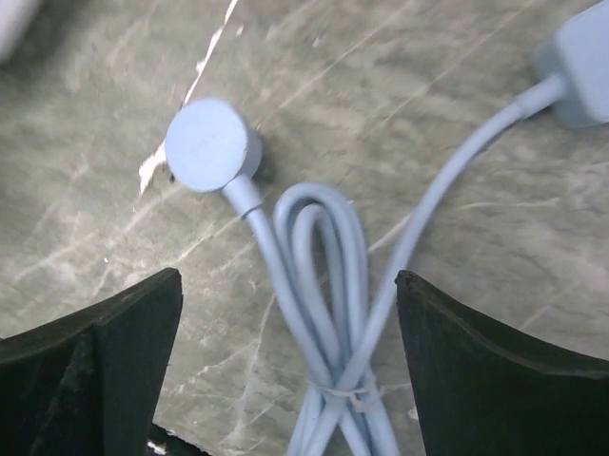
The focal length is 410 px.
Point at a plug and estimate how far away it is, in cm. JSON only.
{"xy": [213, 144], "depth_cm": 16.0}
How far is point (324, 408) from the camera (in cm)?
18.0
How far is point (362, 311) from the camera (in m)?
0.183
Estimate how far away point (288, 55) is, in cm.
19.3
